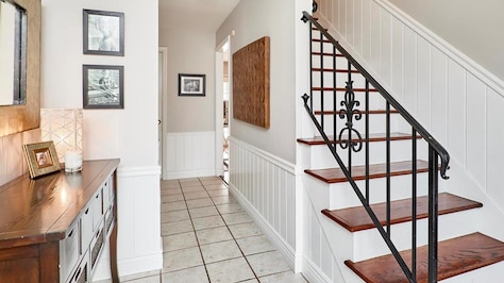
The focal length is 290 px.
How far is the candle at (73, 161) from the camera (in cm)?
165.9
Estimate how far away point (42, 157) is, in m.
1.590
